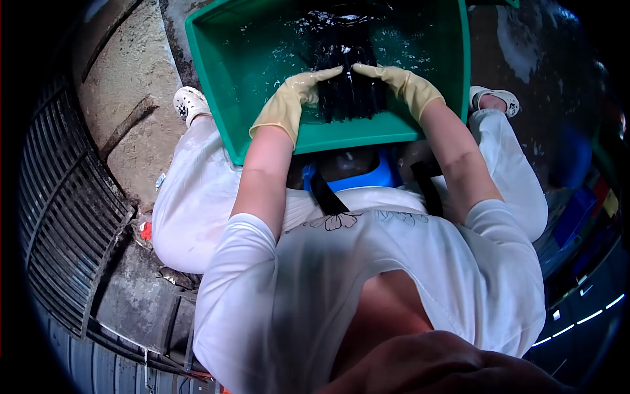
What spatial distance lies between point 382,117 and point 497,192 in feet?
0.984

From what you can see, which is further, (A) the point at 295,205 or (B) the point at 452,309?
(A) the point at 295,205

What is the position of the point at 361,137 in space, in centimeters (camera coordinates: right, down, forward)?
(6.5, -13.2, 38.6)

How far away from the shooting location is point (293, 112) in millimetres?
364

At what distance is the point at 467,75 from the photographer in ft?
0.855

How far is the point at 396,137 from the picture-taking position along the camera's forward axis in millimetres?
375

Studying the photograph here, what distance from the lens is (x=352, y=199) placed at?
32.2cm

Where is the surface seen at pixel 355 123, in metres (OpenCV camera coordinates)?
(0.060, -0.182, 0.431)

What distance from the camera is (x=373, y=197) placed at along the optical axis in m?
0.330

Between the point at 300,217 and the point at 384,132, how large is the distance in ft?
0.775

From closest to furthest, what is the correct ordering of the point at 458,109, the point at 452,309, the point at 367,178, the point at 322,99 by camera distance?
the point at 452,309 < the point at 458,109 < the point at 322,99 < the point at 367,178

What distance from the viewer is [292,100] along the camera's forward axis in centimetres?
35.9

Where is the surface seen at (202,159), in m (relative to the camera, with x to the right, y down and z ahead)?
(-0.256, -0.091, 0.346)

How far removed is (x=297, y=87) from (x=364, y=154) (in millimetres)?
339

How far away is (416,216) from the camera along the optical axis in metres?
0.247

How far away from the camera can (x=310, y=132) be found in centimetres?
43.0

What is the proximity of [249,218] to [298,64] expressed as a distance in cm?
34.3

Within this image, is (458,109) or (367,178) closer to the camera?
(458,109)

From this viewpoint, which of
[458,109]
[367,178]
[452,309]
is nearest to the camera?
[452,309]

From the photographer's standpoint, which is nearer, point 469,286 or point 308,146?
point 469,286

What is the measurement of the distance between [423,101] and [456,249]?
11.08 inches

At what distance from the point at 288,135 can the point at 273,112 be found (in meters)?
0.057

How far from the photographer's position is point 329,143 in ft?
1.300
